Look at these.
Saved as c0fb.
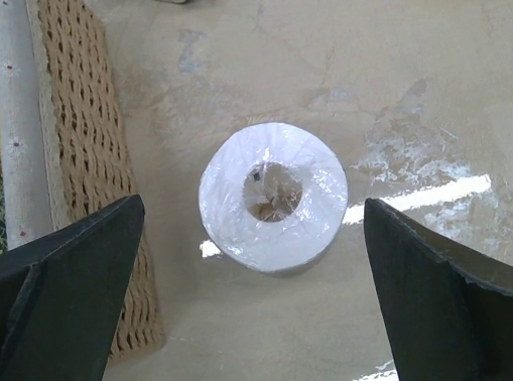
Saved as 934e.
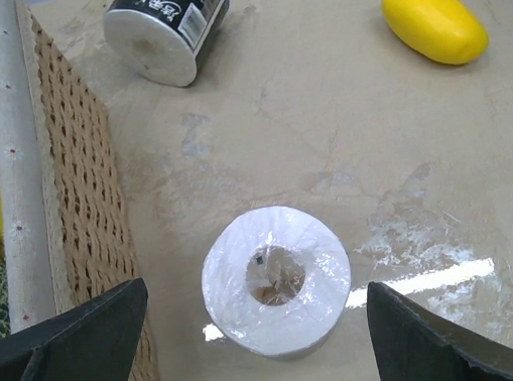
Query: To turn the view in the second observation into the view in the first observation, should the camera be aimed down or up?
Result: down
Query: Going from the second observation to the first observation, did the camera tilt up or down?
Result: down
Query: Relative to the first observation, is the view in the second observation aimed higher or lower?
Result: higher
